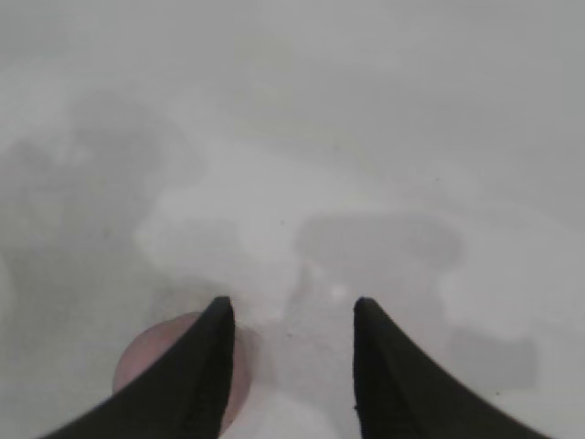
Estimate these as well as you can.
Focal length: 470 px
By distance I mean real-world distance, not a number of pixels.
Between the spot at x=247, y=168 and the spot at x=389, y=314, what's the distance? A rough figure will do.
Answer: 11 centimetres
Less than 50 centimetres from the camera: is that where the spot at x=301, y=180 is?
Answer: yes
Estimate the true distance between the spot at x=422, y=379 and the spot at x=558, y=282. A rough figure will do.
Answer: 19 centimetres
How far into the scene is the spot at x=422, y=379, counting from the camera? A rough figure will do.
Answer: 8 centimetres
